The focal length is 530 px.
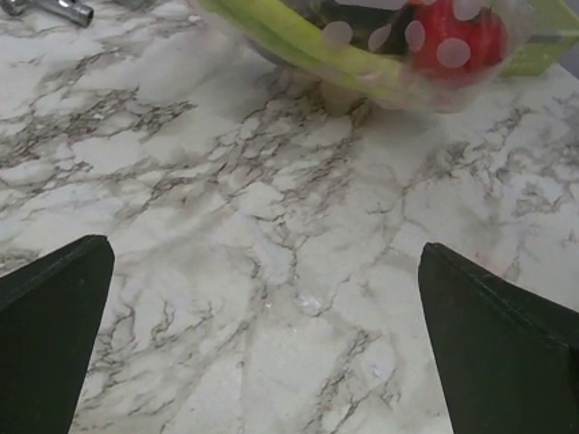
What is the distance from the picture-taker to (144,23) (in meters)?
0.550

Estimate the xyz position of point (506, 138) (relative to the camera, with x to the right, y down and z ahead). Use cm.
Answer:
(25.8, -9.3, 62.6)

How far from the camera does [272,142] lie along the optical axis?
50.8 centimetres

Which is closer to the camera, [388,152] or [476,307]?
[476,307]

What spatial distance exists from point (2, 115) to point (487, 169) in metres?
0.483

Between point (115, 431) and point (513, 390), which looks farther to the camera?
point (115, 431)

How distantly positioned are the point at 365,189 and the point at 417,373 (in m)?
0.176

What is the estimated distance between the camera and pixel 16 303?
9.7 cm

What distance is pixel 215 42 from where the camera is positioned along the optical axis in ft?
1.856

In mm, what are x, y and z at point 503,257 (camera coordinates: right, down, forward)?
(207, 39, 514)

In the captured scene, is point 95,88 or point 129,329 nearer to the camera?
point 129,329

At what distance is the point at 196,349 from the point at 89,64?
0.295m

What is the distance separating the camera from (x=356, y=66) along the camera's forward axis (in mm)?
456

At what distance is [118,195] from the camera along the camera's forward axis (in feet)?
1.388

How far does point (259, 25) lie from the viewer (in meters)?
0.414

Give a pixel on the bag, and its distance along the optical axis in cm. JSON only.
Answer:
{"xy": [360, 8], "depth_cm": 42.3}

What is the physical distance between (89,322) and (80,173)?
319 millimetres

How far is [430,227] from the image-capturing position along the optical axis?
0.507 meters
